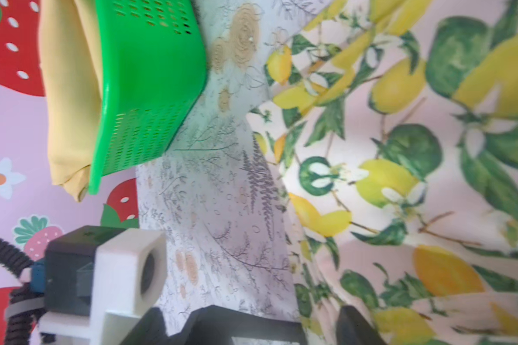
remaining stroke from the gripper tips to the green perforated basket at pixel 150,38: 18.7 cm
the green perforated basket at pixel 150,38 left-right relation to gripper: left
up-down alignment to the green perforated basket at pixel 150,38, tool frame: up by 6.2 cm
